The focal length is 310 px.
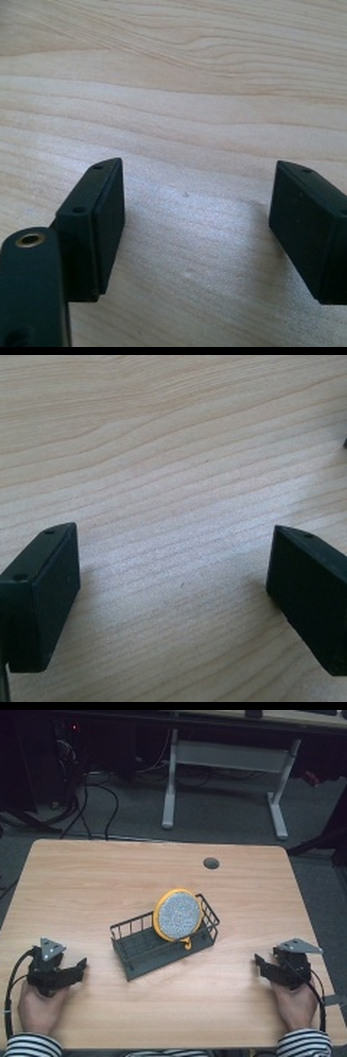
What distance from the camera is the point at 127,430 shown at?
0.144 meters

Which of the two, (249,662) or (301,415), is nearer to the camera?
(249,662)

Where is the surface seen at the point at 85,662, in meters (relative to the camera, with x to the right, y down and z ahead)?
(-0.028, 0.042, 0.096)

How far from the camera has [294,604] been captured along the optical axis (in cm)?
8.5

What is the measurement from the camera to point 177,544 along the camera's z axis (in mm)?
119

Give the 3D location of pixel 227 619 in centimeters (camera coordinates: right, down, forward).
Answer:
(1.8, 3.0, 10.7)

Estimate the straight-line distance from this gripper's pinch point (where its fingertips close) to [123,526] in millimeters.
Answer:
21

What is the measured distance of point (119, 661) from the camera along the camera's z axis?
97 mm

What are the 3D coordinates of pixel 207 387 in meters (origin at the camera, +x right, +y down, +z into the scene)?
(0.017, -0.073, 0.164)

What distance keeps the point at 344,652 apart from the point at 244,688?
0.039 metres

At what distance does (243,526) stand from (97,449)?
0.232 feet

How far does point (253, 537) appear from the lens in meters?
0.123

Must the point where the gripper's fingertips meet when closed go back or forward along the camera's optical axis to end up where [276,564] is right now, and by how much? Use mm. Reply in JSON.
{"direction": "back", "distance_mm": 21}

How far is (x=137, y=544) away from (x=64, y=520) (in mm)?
31

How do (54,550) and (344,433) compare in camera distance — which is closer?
(54,550)

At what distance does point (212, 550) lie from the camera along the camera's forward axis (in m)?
0.119

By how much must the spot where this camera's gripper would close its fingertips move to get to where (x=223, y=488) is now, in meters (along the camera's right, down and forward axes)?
(0.021, -0.024, 0.019)

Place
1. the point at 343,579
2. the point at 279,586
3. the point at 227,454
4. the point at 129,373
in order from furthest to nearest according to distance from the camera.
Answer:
the point at 129,373
the point at 227,454
the point at 279,586
the point at 343,579

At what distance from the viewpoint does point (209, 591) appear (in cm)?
11.1

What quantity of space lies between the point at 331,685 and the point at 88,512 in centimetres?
10.1

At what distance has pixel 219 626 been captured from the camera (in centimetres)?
10.6

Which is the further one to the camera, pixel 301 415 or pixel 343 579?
pixel 301 415

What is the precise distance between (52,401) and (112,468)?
52 millimetres

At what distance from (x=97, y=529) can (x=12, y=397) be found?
0.288ft

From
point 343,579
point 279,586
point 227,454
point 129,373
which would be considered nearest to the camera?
point 343,579

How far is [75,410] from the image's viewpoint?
0.148 meters

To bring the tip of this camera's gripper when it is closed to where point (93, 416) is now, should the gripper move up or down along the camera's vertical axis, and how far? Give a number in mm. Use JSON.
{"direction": "up", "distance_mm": 61}
